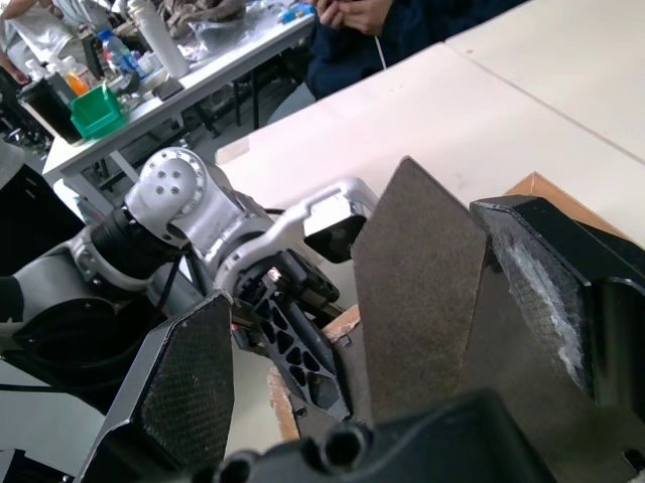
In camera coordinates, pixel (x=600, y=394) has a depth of 0.07 m.
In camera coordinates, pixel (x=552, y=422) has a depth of 0.15 m.
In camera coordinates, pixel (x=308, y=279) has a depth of 0.21 m.
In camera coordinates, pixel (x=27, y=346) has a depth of 0.31 m.
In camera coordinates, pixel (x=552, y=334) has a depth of 0.07 m.
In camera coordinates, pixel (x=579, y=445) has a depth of 0.15 m.
